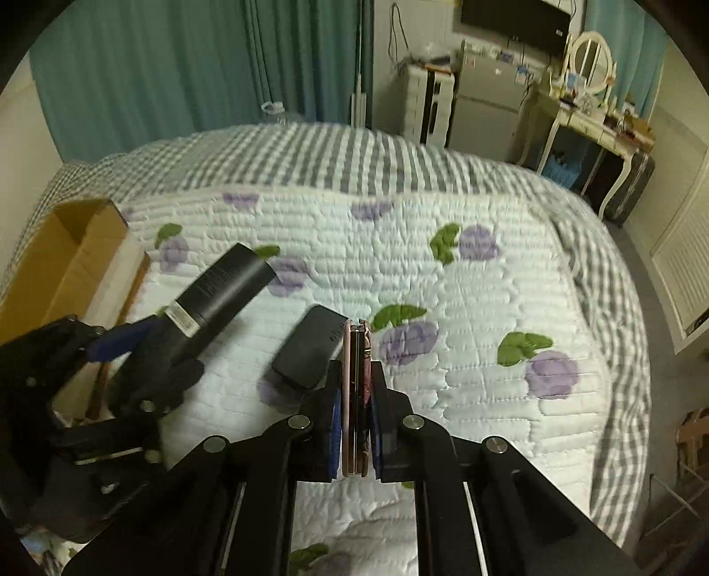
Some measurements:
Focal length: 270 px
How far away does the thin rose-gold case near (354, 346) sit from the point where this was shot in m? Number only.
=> 0.111
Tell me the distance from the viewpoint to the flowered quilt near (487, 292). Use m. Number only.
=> 0.213
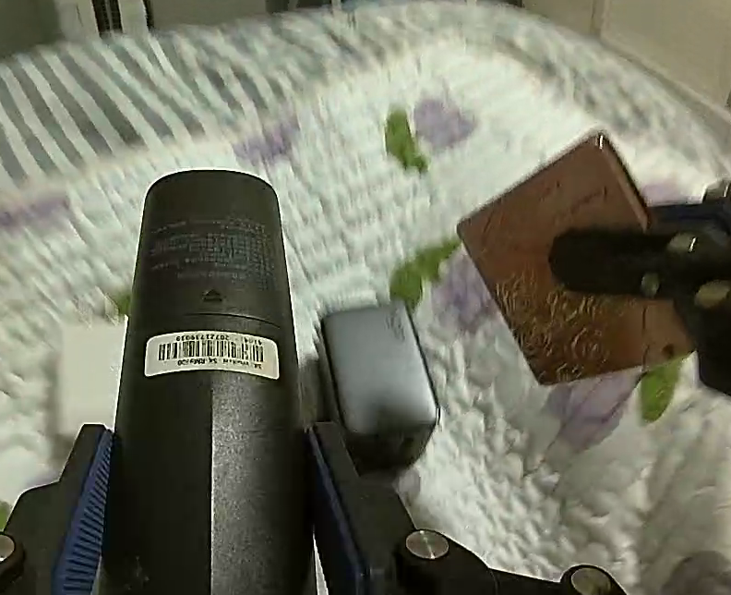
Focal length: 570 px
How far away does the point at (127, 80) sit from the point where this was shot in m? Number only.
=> 0.334
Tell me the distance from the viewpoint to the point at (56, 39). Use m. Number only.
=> 1.399
